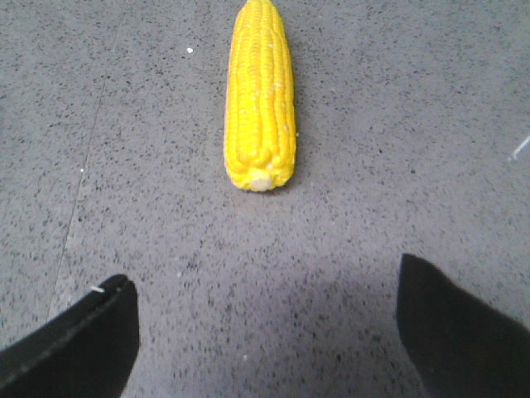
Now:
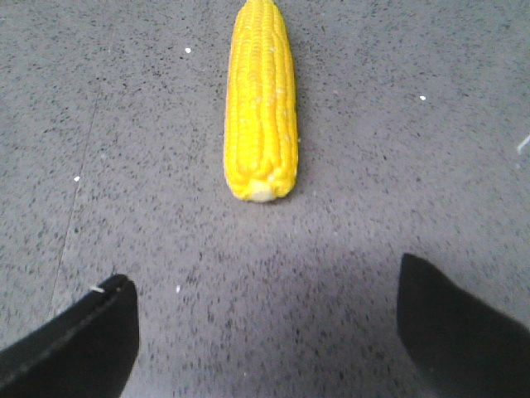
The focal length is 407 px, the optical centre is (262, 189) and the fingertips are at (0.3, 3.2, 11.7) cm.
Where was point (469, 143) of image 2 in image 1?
[461, 137]
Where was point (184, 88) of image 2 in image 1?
[185, 85]
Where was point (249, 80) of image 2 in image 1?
[249, 73]
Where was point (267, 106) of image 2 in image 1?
[266, 98]
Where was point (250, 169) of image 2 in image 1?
[249, 157]
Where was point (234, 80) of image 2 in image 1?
[234, 75]
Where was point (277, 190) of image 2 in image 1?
[276, 178]
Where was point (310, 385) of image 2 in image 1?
[308, 367]
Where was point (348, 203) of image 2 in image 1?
[344, 194]
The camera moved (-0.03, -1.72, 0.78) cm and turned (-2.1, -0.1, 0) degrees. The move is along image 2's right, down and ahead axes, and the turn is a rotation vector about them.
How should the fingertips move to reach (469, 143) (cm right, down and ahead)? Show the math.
Match in image 1: (461, 137)
Lens distortion: small
Corrected for the turn = (461, 137) rotated by (2.1, 0.1, 0) degrees = (463, 122)
Shift in y = 122 - 143 = -21 px
Pixels from centre = 122 - 189 = -67 px
Depth = (focal length * move down - pixels from centre * move ahead) / shift = (407 * (-1.72) - (-67) * 0.78) / (-21) = (-700.04 - (-52.26)) / (-21) = -647.78 / (-21) = 30.8 cm
Right of the camera: about 15.4 cm
Down from the camera: about -3.4 cm
From the fingertips = (right, down, depth) - fingertips = (15.4, -3.4, 30.8) - (0.3, 3.2, 11.7) = (15.1, -6.6, 19.1) cm
Between the fingers? no
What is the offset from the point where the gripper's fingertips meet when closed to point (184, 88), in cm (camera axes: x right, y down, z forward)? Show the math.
Match in image 1: (185, 85)
Lens distortion: small
Corrected for the turn = (185, 85) rotated by (2.1, 0.1, 0) degrees = (185, 69)
Shift in y = 69 - 88 = -19 px
Pixels from centre = 69 - 189 = -120 px
Depth = (focal length * move down - pixels from centre * move ahead) / shift = (407 * (-1.72) - (-120) * 0.78) / (-19) = (-700.04 - (-93.6)) / (-19) = -606.44 / (-19) = 31.9 cm
Right of the camera = (x - centre x) * depth / focal length = (184 - 262) * 31.9 / 407 = -6.1 cm
Down from the camera = (y - centre y) * depth / focal length = (88 - 189) * 31.9 / 407 = -7.9 cm
From the fingertips = (right, down, depth) - fingertips = (-6.1, -7.9, 31.9) - (0.3, 3.2, 11.7) = (-6.4, -11.1, 20.2) cm
Between the fingers? no
